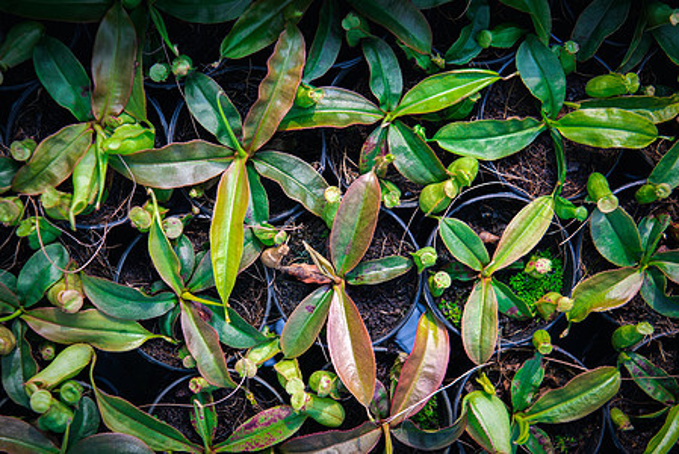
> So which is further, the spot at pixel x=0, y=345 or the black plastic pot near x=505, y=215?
black plastic pot near x=505, y=215
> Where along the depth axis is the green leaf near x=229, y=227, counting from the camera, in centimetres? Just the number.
31.7
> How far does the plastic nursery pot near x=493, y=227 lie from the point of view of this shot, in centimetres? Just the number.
37.7
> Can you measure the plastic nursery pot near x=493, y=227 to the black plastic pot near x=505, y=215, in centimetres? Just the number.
1.4
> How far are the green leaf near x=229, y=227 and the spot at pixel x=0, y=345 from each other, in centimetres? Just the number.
16.6
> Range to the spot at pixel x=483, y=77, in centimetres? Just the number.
34.7
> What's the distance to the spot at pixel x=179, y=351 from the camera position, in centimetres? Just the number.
35.1
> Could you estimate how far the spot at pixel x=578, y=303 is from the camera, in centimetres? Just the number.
36.4
